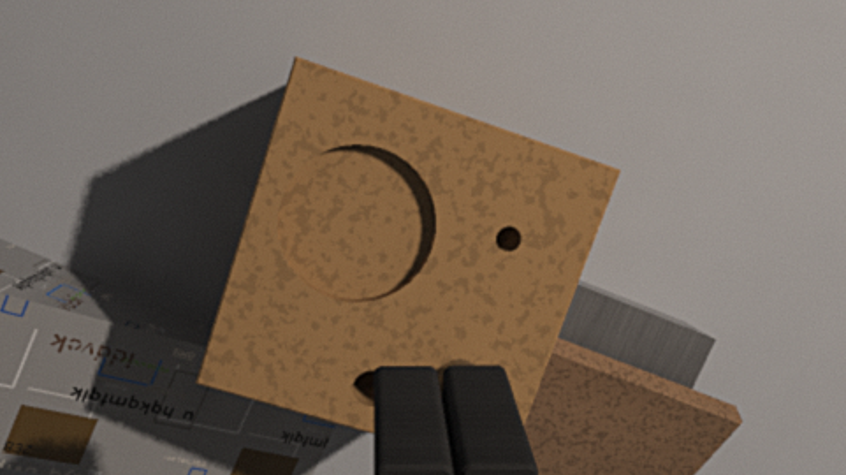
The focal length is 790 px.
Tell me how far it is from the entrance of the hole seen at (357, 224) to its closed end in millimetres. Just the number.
3
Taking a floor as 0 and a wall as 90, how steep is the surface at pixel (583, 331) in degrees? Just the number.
0
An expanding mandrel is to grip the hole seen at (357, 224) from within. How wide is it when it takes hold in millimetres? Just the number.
33
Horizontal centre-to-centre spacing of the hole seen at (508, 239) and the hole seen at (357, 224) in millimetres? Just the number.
32
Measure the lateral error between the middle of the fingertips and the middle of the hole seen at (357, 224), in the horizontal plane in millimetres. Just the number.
22
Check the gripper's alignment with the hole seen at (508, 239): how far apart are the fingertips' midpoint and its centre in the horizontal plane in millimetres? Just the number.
28
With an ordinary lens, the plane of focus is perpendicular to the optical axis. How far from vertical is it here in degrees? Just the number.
79
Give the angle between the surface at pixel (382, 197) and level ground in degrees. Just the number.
0
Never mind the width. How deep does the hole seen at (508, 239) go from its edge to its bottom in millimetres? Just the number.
10
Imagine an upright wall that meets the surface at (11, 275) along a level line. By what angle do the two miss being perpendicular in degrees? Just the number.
90
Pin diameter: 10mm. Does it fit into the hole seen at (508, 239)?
no
